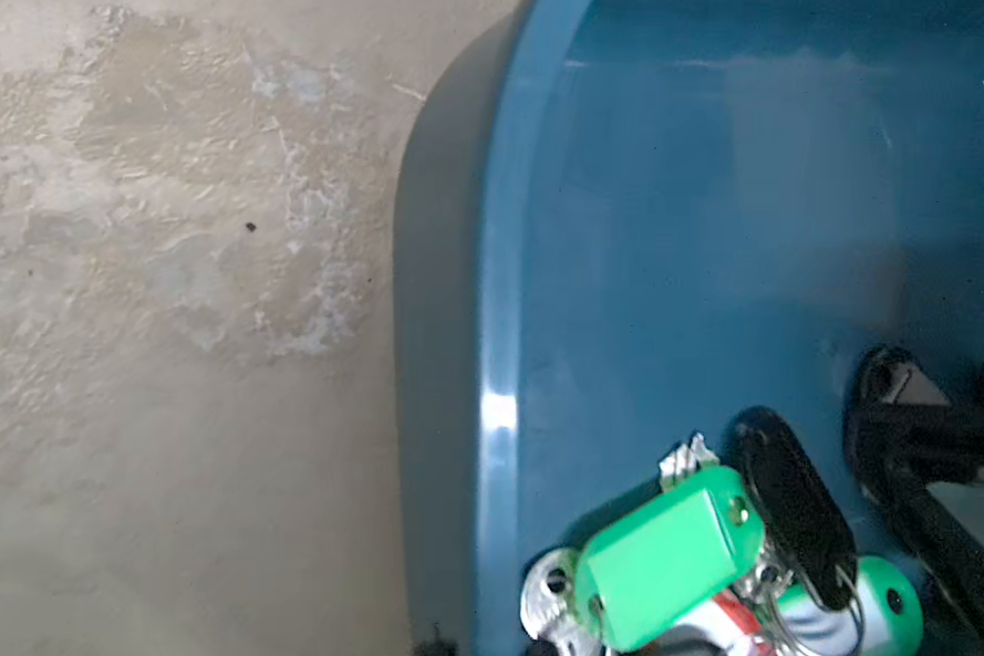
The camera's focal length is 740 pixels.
- the green tag at pixel <675, 550> overall length (centimetres): 4.7
- grip width for the green tag at pixel <675, 550> (centimetres): 2.3
